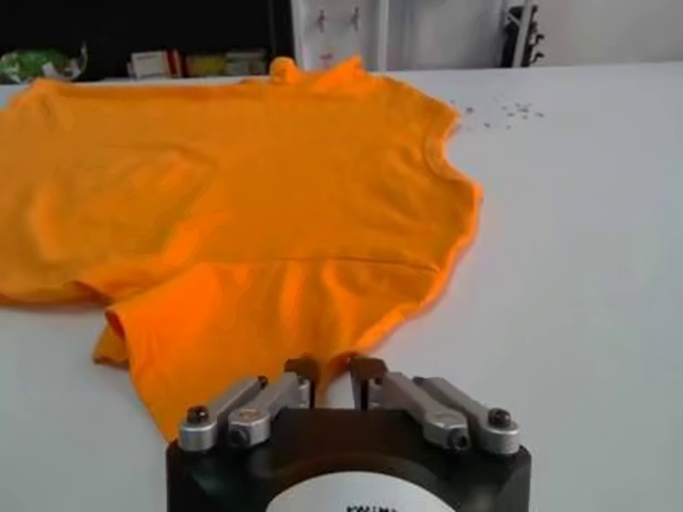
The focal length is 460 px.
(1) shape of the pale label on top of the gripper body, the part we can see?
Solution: Rounded, like a curved dome
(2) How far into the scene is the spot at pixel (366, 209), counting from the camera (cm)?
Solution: 35.4 cm
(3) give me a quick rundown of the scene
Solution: An orange T-shirt is spread out on a white surface, with its neck opening toward the right. A black gripper with silver finger linkages is at the bottom, its fingertips close to the shirt's edge. Behind the table there's a dark area on the left and pale surfaces on the right.
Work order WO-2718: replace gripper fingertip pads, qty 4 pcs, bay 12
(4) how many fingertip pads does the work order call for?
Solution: It calls for 4 pcs.
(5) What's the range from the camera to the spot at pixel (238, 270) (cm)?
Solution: 29.3 cm
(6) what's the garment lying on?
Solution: It's lying on a white tabletop.
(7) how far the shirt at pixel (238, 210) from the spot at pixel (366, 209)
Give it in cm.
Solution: 10.0 cm
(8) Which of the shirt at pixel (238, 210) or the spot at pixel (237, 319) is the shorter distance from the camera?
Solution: The spot at pixel (237, 319)
